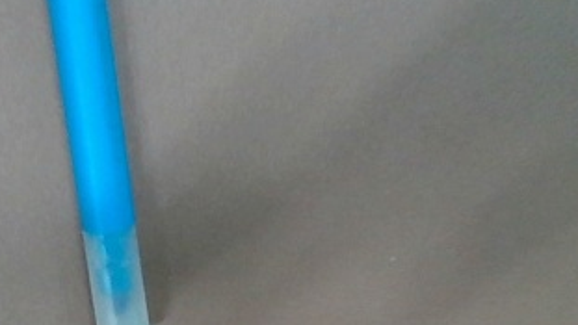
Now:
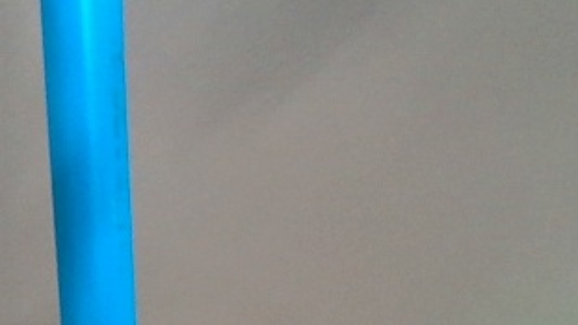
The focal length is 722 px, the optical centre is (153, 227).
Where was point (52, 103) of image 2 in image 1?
moved
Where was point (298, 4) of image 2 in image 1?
out of view
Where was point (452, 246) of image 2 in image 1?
out of view
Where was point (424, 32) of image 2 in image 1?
out of view
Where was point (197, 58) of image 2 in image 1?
out of view
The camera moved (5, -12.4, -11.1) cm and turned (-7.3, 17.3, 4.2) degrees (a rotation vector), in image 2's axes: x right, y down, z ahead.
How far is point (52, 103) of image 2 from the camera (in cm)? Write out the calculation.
Same point in image 1: it moved, so can't triangulate
Depth by eye: about 12.4 cm
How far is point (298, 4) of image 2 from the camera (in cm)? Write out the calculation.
Same point in image 1: out of view, so can't triangulate
Depth by eye: about 29.5 cm
